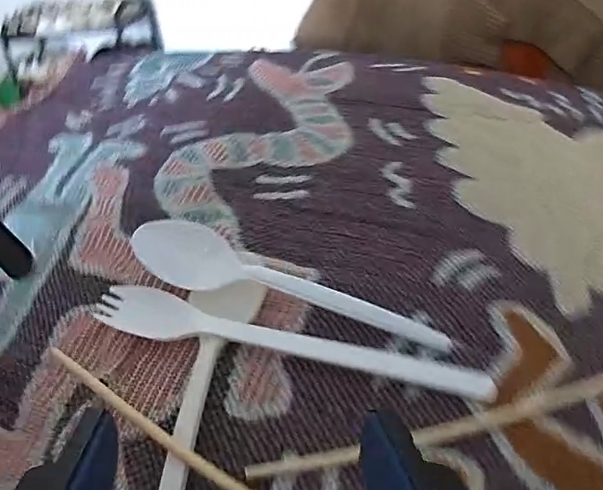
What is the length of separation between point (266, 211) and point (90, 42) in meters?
1.816

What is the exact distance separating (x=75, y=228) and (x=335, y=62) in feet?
0.933

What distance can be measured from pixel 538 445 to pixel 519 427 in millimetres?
11

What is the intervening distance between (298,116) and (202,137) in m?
0.073

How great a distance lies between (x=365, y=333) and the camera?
23.1cm

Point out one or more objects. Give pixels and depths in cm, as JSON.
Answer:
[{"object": "white plastic spoon", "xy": [186, 252], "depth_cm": 25.1}, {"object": "white fork", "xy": [167, 314], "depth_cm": 22.9}]

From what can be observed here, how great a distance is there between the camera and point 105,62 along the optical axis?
519 millimetres

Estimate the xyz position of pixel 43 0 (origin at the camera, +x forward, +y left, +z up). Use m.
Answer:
(1.835, 1.037, 1.054)

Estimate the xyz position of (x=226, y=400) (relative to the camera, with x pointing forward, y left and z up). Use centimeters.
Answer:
(20.9, 3.0, -6.4)

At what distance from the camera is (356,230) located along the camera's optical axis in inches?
11.25

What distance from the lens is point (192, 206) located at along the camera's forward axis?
307 millimetres

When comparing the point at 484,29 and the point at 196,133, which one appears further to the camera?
the point at 484,29

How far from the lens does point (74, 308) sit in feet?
0.828

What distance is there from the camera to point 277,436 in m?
0.196

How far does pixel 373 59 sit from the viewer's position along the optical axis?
0.468 meters

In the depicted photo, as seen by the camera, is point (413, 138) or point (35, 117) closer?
point (413, 138)

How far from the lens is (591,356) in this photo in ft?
0.697

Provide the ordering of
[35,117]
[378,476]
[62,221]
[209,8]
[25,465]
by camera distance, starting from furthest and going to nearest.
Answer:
[209,8]
[35,117]
[62,221]
[25,465]
[378,476]
